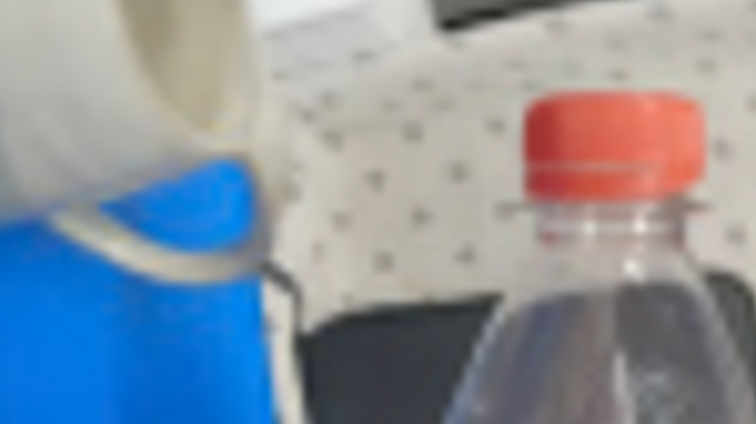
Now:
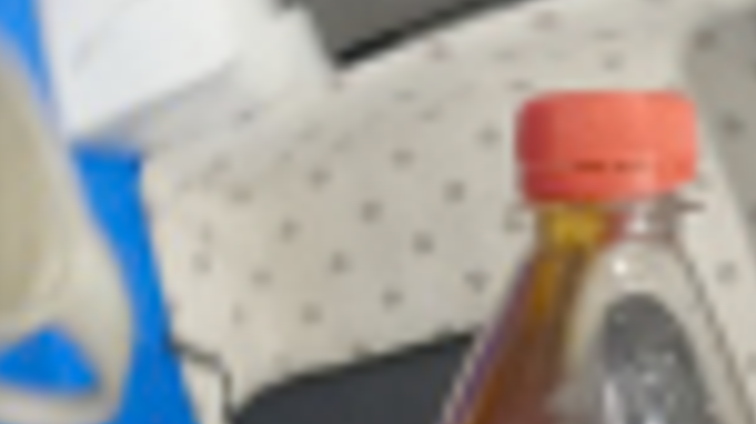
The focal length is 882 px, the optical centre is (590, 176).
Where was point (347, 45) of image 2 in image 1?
[458, 14]
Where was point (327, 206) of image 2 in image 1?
[417, 162]
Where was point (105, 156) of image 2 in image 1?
hidden
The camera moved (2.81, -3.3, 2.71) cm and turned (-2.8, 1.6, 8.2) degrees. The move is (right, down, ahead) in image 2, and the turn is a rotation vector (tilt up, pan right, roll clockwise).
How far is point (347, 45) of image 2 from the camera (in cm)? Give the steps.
In image 1: (458, 14)
Lens distortion: too large to triangulate
Estimated depth ≈ 45.0 cm
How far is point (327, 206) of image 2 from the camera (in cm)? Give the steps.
In image 1: (417, 162)
Lens distortion: too large to triangulate
Estimated depth ≈ 45.7 cm
